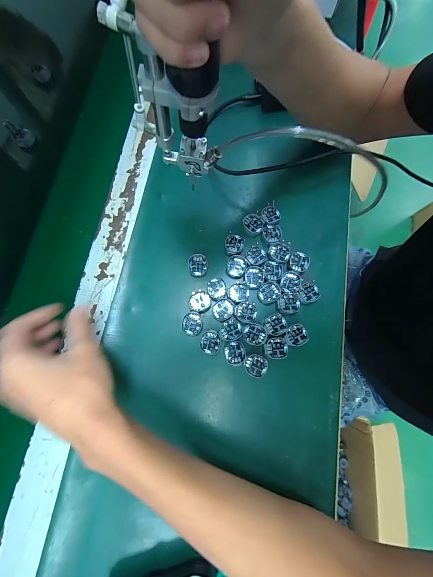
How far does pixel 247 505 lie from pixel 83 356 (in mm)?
187

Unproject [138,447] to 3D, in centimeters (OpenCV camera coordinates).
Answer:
(-6.1, 12.5, 18.5)

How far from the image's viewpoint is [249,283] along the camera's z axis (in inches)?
11.85

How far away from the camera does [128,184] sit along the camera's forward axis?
34.0 centimetres

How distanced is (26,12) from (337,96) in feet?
3.960

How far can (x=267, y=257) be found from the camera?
1.011 feet

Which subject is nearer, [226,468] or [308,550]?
[308,550]

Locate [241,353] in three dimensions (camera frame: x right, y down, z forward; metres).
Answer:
(0.029, 0.078, 0.280)

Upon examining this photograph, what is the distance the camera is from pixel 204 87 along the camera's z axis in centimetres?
15.2

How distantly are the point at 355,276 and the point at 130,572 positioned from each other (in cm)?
55.7

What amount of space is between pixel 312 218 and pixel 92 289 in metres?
0.312

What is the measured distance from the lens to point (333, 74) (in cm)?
21.1

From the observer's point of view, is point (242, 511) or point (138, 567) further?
point (138, 567)

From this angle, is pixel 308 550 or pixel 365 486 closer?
pixel 308 550

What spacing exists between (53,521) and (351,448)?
2.866 feet

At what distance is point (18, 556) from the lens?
0.239 meters

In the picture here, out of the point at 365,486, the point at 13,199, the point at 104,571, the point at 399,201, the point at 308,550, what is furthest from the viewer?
the point at 399,201

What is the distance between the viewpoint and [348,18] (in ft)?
1.471

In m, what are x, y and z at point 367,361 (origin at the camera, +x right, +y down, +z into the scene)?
(0.251, 0.121, 0.390)

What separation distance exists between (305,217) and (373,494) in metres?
0.850

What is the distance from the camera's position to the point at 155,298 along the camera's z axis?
0.312 metres

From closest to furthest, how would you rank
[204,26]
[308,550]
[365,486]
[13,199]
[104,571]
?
[204,26]
[308,550]
[104,571]
[13,199]
[365,486]

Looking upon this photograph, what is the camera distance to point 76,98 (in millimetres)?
941
